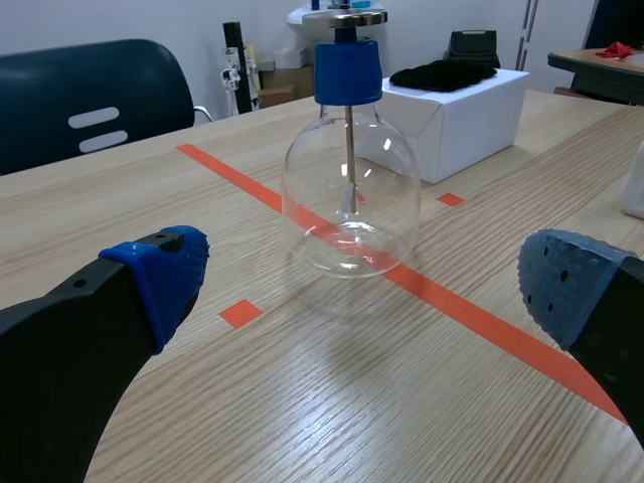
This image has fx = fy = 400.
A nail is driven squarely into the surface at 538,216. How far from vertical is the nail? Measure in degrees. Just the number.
0

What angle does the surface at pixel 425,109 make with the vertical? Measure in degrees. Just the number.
3

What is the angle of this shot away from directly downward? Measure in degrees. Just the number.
57

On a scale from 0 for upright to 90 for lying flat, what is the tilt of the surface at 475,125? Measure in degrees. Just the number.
1

